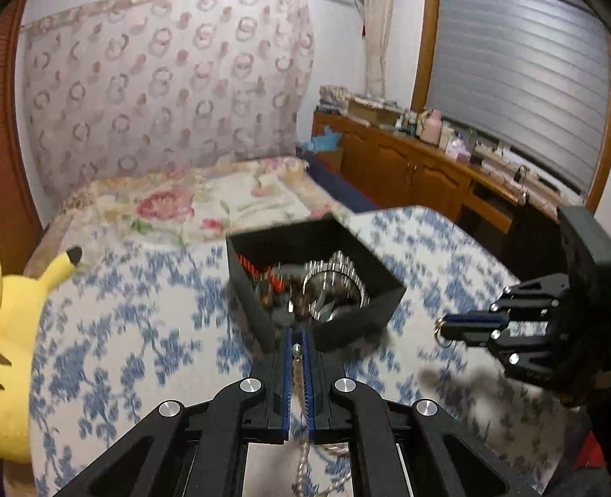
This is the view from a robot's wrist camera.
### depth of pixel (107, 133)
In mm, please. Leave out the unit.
1346

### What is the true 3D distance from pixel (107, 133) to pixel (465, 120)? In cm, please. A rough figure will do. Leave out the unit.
253

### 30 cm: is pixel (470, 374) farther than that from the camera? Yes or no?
No.

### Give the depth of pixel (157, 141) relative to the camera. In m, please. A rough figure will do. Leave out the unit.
1.61

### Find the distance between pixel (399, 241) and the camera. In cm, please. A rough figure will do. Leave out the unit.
38

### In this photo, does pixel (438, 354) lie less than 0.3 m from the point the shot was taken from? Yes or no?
Yes.

